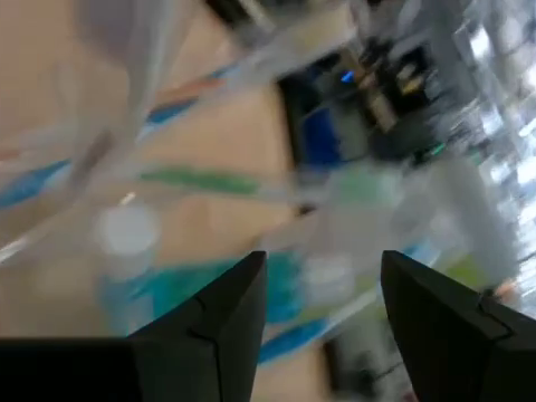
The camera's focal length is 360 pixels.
Prompt: In which lateral direction, left or right, does the tube at (x=131, y=241) sit relative to the gripper?
A) right
B) left
Response: B) left

Prompt: How far does the hand need to go straight ahead to be even with the tube at (x=131, y=241)?
A) 6 centimeters
B) 11 centimeters
Response: B) 11 centimeters

